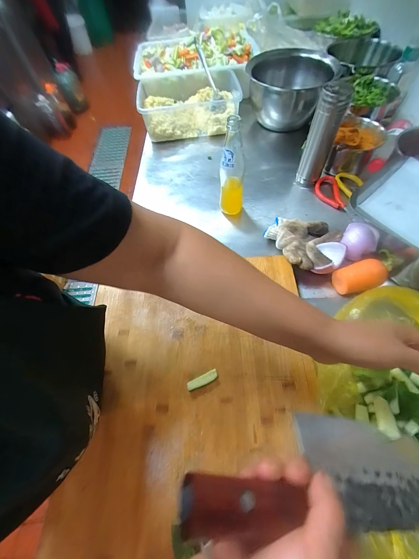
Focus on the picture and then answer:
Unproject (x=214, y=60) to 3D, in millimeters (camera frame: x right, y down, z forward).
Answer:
(20, -824, 888)

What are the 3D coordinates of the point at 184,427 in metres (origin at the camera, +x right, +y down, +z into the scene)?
(-0.037, 0.226, 0.355)

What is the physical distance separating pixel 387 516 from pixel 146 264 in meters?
0.316

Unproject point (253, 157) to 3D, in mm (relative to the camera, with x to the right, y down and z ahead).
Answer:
(147, -409, 793)

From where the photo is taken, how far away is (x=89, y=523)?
0.306 meters

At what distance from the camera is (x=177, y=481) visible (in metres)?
0.325

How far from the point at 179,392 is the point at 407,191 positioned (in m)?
0.546

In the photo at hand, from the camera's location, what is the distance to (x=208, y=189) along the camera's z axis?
643mm

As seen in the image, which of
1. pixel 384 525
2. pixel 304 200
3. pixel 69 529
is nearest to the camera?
pixel 384 525

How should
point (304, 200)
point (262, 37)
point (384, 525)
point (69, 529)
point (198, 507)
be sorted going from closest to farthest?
point (198, 507) → point (384, 525) → point (69, 529) → point (304, 200) → point (262, 37)

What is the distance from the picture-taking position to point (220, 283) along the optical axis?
0.834 feet

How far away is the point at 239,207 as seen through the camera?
60.6cm

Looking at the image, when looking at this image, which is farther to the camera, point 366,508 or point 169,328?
point 169,328

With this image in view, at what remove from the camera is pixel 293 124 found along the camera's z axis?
0.726 m

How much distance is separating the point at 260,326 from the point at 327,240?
0.336 m

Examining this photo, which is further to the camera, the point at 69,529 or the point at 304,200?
the point at 304,200

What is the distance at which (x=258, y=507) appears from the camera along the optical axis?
0.153 metres

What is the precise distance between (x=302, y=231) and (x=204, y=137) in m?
0.486

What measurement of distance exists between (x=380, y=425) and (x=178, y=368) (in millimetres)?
283

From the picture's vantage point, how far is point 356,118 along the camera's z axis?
25.62 inches

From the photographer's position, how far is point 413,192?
434 millimetres

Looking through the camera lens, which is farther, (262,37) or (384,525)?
(262,37)

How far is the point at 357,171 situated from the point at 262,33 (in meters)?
0.855
